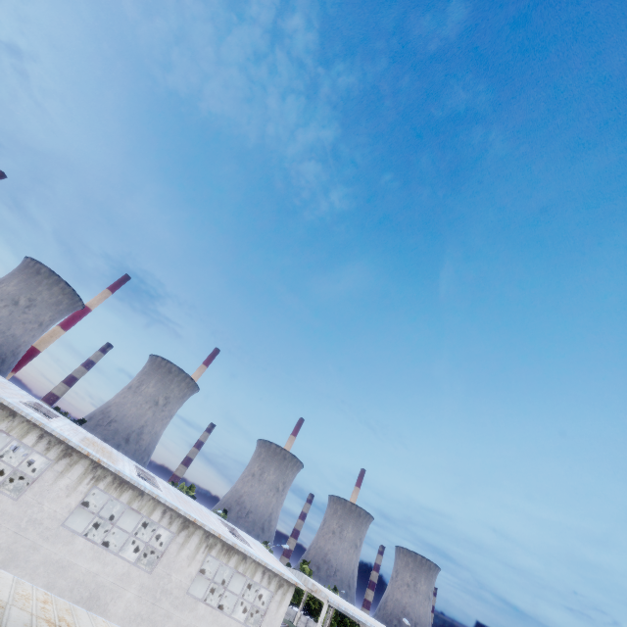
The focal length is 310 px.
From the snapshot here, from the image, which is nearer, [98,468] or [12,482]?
[98,468]

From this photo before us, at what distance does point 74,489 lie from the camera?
16891 millimetres

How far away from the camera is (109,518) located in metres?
29.5

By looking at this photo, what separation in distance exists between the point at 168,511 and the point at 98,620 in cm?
1073

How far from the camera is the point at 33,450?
650 inches

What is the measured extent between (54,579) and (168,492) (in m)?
6.93

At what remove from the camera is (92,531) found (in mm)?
28547

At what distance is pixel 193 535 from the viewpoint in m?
19.3

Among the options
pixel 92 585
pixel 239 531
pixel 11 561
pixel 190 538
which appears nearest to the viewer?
pixel 11 561

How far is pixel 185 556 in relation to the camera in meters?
18.7

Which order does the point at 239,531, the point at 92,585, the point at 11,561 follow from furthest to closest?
the point at 239,531 → the point at 92,585 → the point at 11,561

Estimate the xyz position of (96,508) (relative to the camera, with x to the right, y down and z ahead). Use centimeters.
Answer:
(-2018, 1818, 2916)

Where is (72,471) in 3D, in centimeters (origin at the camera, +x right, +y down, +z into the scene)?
(-1313, 860, 1705)

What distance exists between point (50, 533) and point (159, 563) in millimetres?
5873

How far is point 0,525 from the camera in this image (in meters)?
15.0

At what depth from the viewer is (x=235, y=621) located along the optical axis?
753 inches

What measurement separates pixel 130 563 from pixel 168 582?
243 centimetres

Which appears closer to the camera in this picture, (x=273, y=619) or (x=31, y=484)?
(x=31, y=484)

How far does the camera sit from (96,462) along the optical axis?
17734 millimetres

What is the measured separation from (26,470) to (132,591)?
730 inches

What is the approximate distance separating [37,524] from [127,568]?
517 centimetres

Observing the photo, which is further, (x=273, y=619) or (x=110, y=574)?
(x=273, y=619)

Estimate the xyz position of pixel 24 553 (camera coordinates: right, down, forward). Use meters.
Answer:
(-14.02, 11.60, 15.19)
